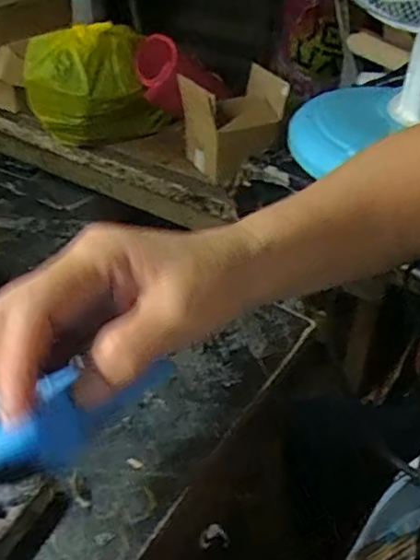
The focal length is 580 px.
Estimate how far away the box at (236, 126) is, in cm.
104.8
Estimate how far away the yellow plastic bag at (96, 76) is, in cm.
110.0
